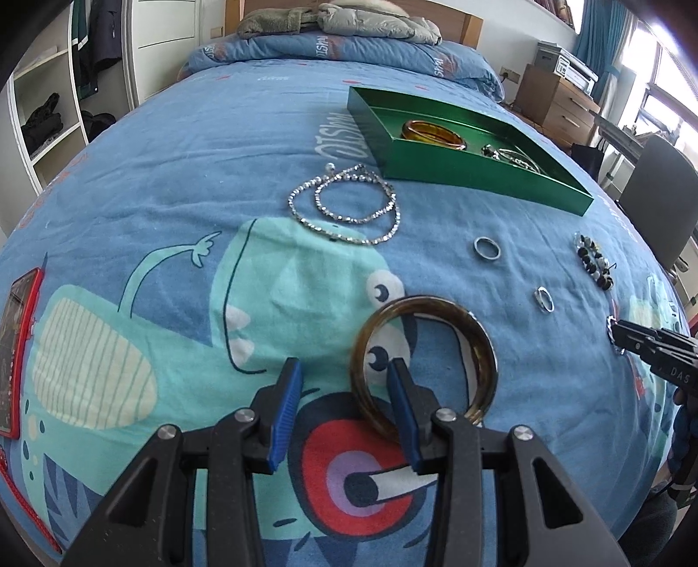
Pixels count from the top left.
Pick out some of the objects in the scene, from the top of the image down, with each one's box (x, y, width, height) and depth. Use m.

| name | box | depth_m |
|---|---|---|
| green box | [347, 87, 246, 129] | 0.303 |
| brown bangle bracelet | [401, 120, 66, 30] | 0.265 |
| silver bracelet | [481, 144, 61, 30] | 0.297 |
| silver bracelet | [315, 164, 82, 60] | 0.197 |
| silver ring | [534, 287, 20, 26] | 0.151 |
| brown bangle bracelet | [349, 296, 149, 146] | 0.123 |

